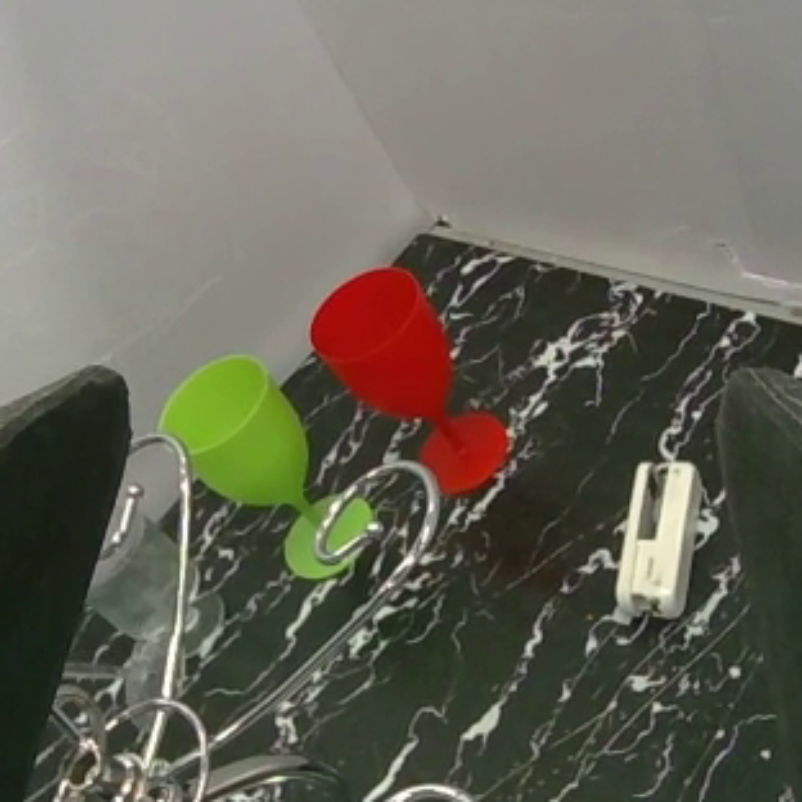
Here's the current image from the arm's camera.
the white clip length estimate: 101 mm.
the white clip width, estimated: 44 mm.
